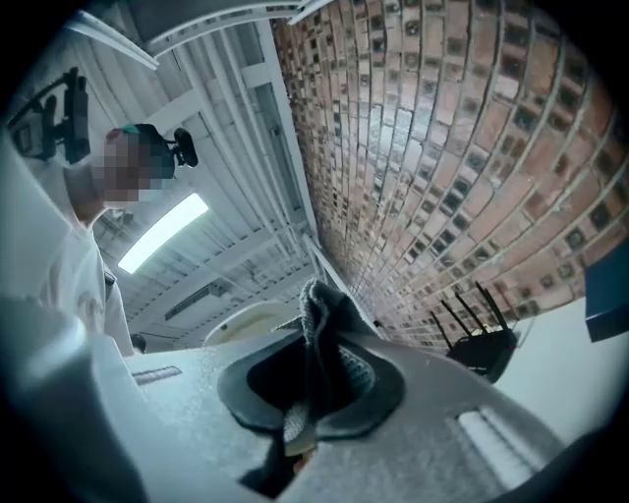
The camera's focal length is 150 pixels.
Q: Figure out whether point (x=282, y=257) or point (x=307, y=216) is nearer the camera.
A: Point (x=307, y=216).
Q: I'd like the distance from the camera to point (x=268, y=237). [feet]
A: 7.0 feet.
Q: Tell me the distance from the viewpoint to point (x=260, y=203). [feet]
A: 6.4 feet.
